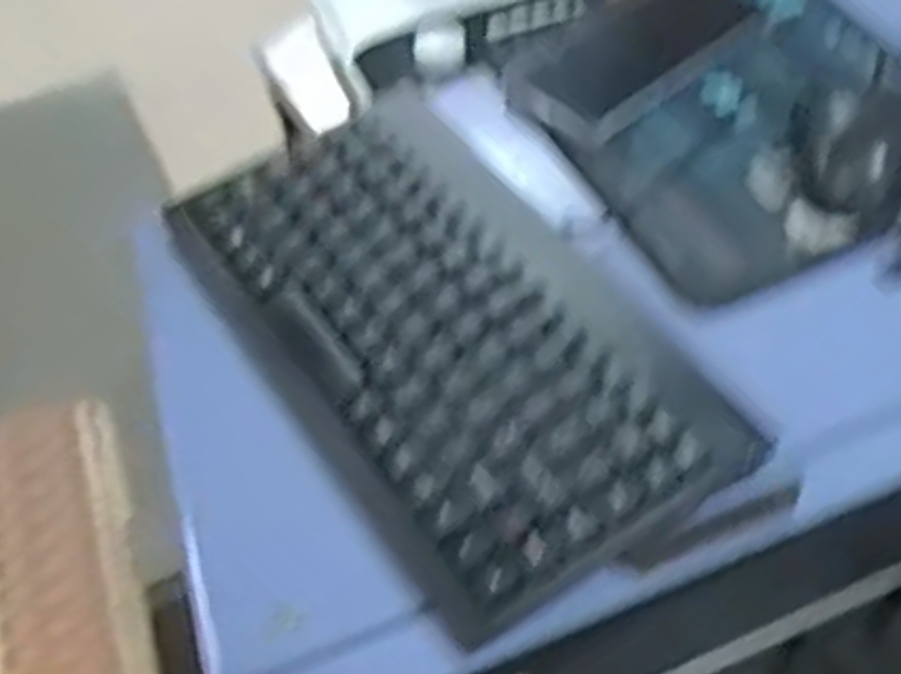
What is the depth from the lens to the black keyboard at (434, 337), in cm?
53.6
